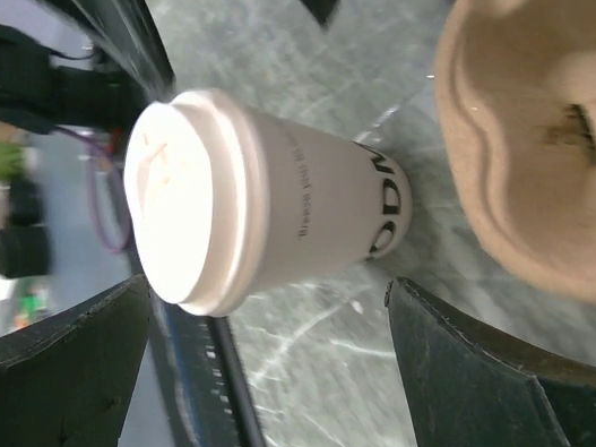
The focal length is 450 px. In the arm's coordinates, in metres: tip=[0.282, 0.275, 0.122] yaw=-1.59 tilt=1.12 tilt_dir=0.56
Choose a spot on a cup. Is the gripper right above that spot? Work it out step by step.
Cup: pixel (249, 200)
Where the gripper would land: (442, 265)
Offset right in the picture ~ -0.004 m
Offset up in the picture ~ 0.028 m
Picture right, in the arm's axes = (cos(yaw), sin(yaw)) = (cos(-1.59), sin(-1.59)) = (-0.019, -1.000)
Picture up, in the arm's axes = (-sin(yaw), cos(yaw)) = (1.000, -0.019)
Move = offset right * picture right + offset up * picture up = -0.004 * (-0.019, -1.000) + 0.028 * (1.000, -0.019) = (0.028, 0.003) m
Goal = tip + move = (0.282, 0.275) + (0.028, 0.003) = (0.310, 0.278) m
Length of the move = sqrt(0.028**2 + 0.003**2) = 0.028 m
Lined up (within 0.02 m)? 0.028 >= 0.02, so no
